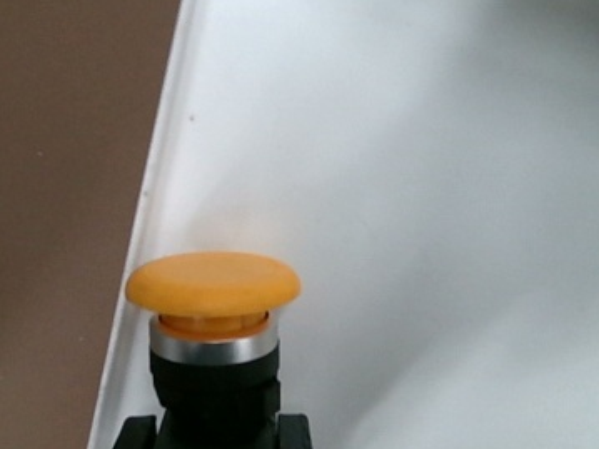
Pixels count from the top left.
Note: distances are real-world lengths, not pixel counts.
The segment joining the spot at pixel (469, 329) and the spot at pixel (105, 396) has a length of 10.2 centimeters.
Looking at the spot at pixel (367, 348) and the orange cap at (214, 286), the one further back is the spot at pixel (367, 348).
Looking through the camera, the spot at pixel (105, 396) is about 16.7 centimeters away.
